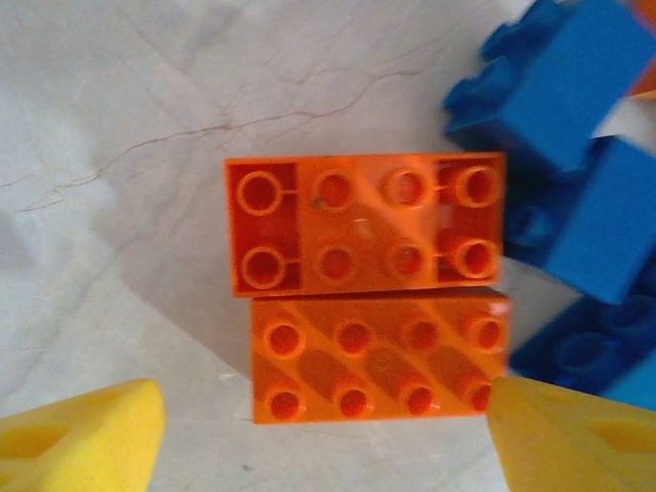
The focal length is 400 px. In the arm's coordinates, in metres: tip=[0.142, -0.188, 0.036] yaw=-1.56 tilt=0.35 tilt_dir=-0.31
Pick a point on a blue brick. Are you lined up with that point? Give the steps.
Blue brick: pixel (561, 67)
Where the gripper would land: (324, 395)
Offset right in the picture ≈ 0.046 m
Offset up in the picture ≈ 0.071 m
Picture right, in the arm's axes = (cos(yaw), sin(yaw)) = (cos(-1.56), sin(-1.56)) = (0.011, -1.000)
Picture up, in the arm's axes = (-sin(yaw), cos(yaw)) = (1.000, 0.011)
Move = offset right × picture right + offset up × picture up = 0.046 × (0.011, -1.000) + 0.071 × (1.000, 0.011) = (0.072, -0.045) m
Goal = tip + move = (0.142, -0.188) + (0.072, -0.045) = (0.214, -0.233) m
Length of the move = √(0.072² + (-0.045)²) = 0.085 m
Lined up (within 0.02 m)? 0.085 ≥ 0.02, so no
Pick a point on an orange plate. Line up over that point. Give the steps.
Orange plate: pixel (402, 354)
Where the gripper would land: (324, 395)
Offset right in the picture ≈ 0.018 m
Offset up in the picture ≈ 0.010 m
Picture right, in the arm's axes = (cos(yaw), sin(yaw)) = (cos(-1.56), sin(-1.56)) = (0.011, -1.000)
Picture up, in the arm's axes = (-sin(yaw), cos(yaw)) = (1.000, 0.011)
Move = offset right × picture right + offset up × picture up = 0.018 × (0.011, -1.000) + 0.010 × (1.000, 0.011) = (0.010, -0.018) m
Goal = tip + move = (0.142, -0.188) + (0.010, -0.018) = (0.152, -0.206) m
Length of the move = √(0.010² + (-0.018)²) = 0.021 m
Lined up already (within 0.02 m)? 0.021 ≥ 0.02, so no
